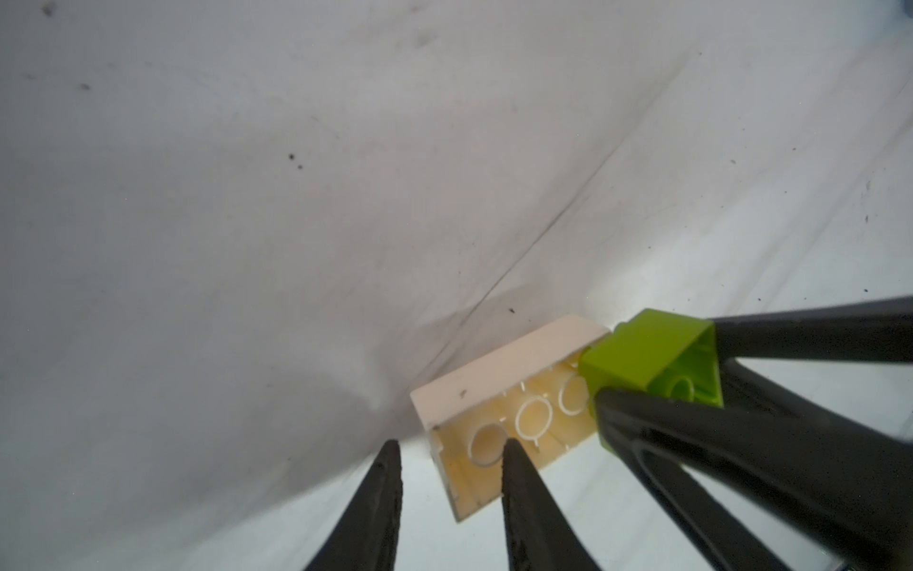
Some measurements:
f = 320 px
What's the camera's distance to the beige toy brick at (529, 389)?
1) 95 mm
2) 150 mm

1

